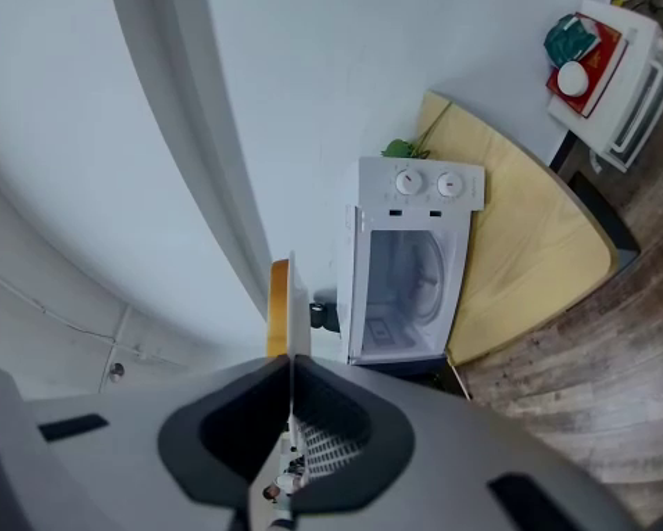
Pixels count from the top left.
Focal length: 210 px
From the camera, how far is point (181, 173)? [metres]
0.518

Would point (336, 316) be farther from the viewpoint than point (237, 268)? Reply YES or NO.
YES

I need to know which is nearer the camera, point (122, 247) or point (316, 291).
point (122, 247)

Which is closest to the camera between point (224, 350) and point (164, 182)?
point (164, 182)

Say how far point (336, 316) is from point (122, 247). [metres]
1.473

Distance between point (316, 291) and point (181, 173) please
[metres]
1.227

